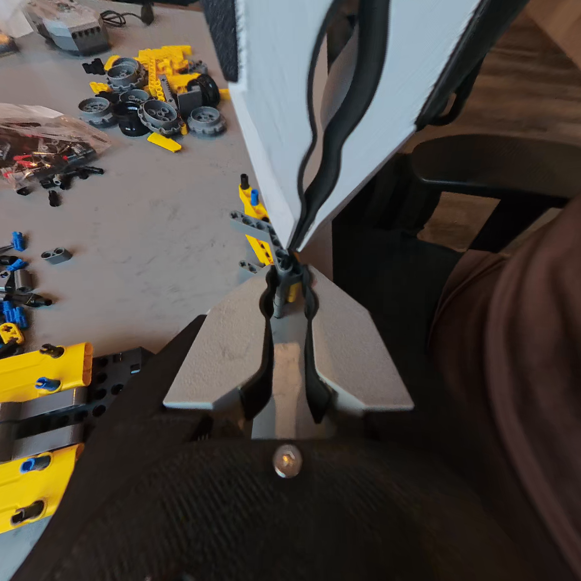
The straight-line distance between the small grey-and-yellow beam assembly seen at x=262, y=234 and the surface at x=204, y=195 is 13 cm.
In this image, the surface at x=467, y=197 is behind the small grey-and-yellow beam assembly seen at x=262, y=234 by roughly 114 cm.
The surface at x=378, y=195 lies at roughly 69 cm from the camera.
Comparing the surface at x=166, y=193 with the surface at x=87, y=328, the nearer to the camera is the surface at x=87, y=328.
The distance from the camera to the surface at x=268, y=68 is 6 cm.
